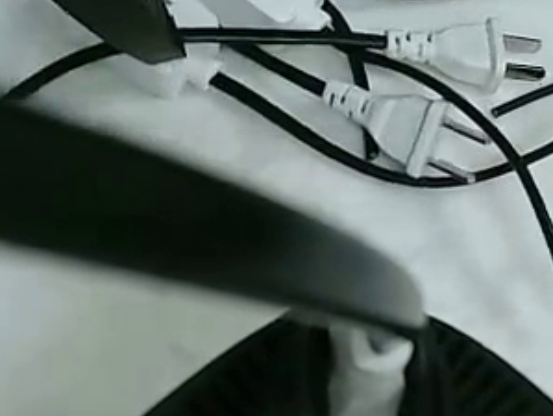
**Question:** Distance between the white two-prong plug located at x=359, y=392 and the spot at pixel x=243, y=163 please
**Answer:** 15.2cm

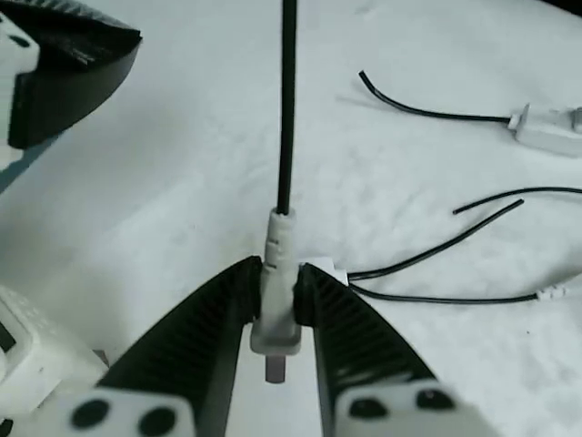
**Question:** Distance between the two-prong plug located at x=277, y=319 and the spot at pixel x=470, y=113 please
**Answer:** 28.9cm

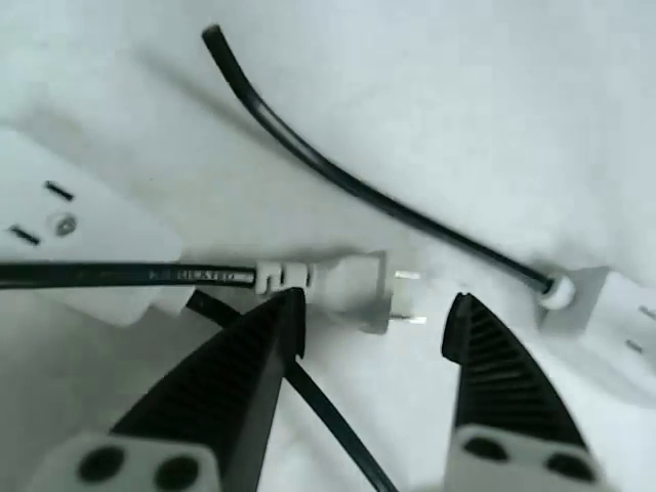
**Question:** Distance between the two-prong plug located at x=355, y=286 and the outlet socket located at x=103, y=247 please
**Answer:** 7.0cm

